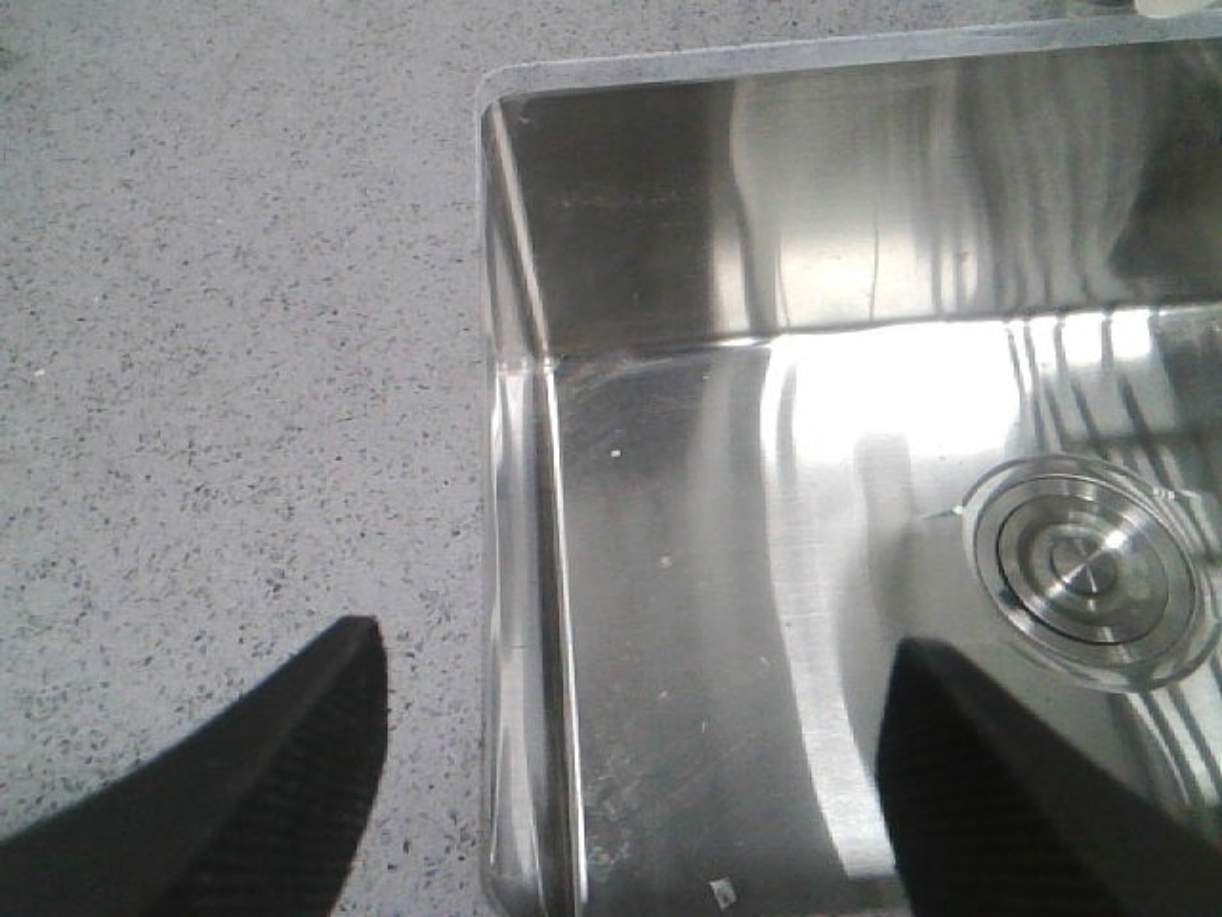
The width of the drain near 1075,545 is 113 mm.
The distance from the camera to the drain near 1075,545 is 504 mm.
